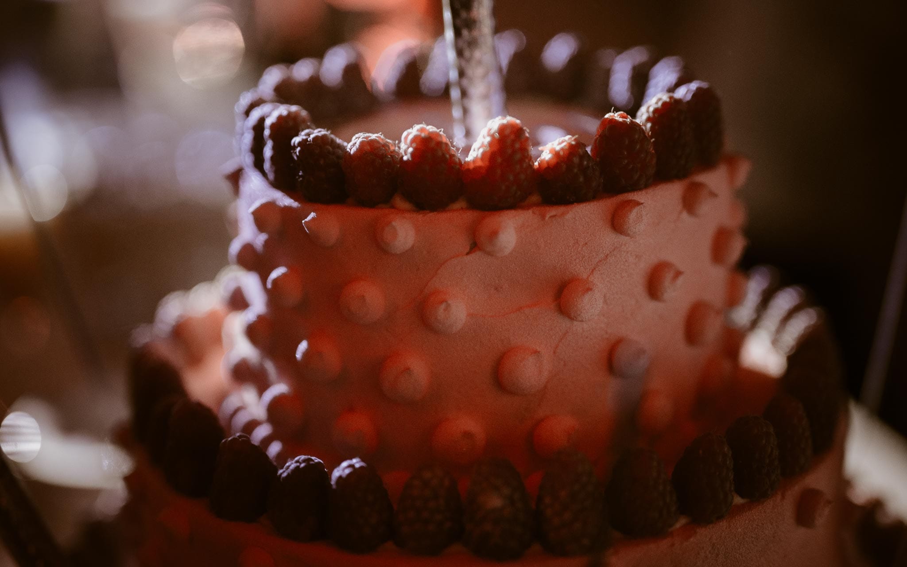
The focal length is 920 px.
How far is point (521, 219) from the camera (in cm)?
25.0
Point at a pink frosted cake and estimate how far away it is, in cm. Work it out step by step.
Location: (483, 336)
Opposite edges: (141, 342), (826, 342)
Apparent span = 826 - 141 = 685 px
True span ≈ 19.5 cm
Distance = focal length × true span / apparent span = 920 × 19.5 / 685 = 26.2 cm
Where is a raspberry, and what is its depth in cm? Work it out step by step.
Location: (571, 506)
Opposite edges: (566, 449), (575, 554)
Apparent span = √((575 - 566)² + (554 - 449)²) = 105 px
True span ≈ 2.7 cm
Distance = focal length × true span / apparent span = 920 × 2.7 / 105 = 23.7 cm
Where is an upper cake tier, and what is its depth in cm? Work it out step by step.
Location: (489, 317)
Opposite edges: (246, 332), (739, 296)
Apparent span = √((739 - 246)² + (332 - 296)²) = 494 px
True span ≈ 14.1 cm
Distance = focal length × true span / apparent span = 920 × 14.1 / 494 = 26.3 cm
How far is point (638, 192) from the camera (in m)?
0.261
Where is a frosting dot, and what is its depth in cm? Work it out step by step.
Location: (458, 441)
Opposite edges: (432, 443), (484, 438)
Apparent span = √((484 - 432)² + (443 - 438)²) = 52 px
True span ≈ 1.5 cm
Distance = focal length × true span / apparent span = 920 × 1.5 / 52 = 26.5 cm
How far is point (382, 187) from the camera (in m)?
0.255
